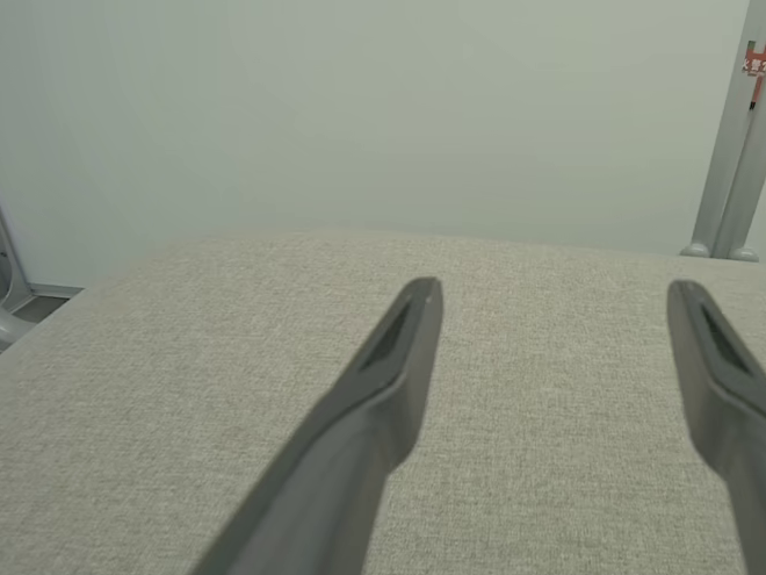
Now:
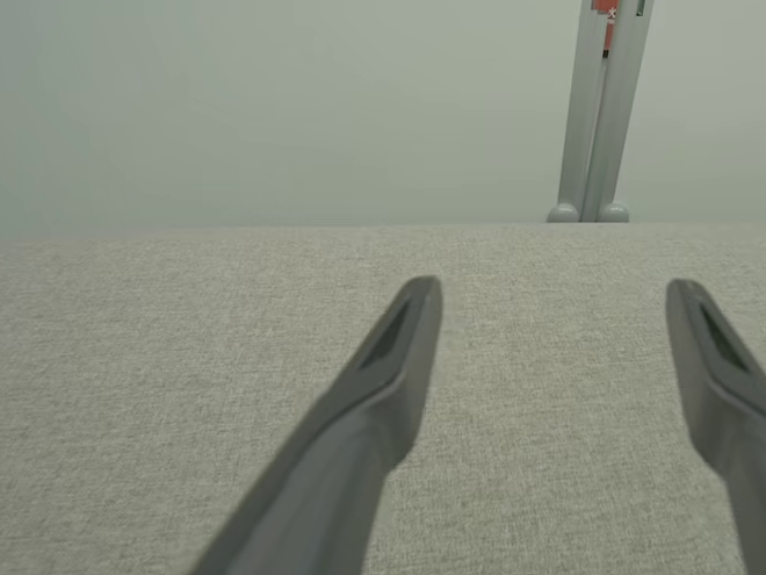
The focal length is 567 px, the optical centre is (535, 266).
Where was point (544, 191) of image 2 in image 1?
[680, 230]
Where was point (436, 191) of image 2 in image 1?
[582, 220]
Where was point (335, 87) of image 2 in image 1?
[510, 125]
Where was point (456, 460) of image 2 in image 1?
[639, 421]
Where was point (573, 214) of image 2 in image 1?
[705, 253]
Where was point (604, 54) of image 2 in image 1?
[751, 105]
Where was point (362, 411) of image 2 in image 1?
on the gripper
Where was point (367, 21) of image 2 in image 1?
[544, 72]
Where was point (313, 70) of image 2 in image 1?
[494, 110]
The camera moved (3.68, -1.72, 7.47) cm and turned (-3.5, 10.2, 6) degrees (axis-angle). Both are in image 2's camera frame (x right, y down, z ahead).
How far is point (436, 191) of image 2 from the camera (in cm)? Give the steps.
Match in image 1: (582, 220)
Lens distortion: small
Without the rotation = (582, 220) rotated by (3.5, -10.2, -6) degrees = (474, 185)
Parallax in x = 474 - 436 = 38 px
Pixels from centre = 474 - 535 = -61 px
Depth = (focal length · move right - pixels from centre · move ahead) / parallax = (567 · 3.68 - (-61) · 7.47) / 38 = (2086.56 - (-455.67)) / 38 = 2542.23 / 38 = 66.9 cm
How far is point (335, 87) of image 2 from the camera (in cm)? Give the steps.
Match in image 1: (510, 125)
Lens distortion: small
Without the rotation = (510, 125) rotated by (3.5, -10.2, -6) degrees = (388, 92)
Parallax in x = 388 - 335 = 53 px
Pixels from centre = 388 - 535 = -147 px
Depth = (focal length · move right - pixels from centre · move ahead) / parallax = (567 · 3.68 - (-147) · 7.47) / 53 = (2086.56 - (-1098.09)) / 53 = 3184.65 / 53 = 60.1 cm
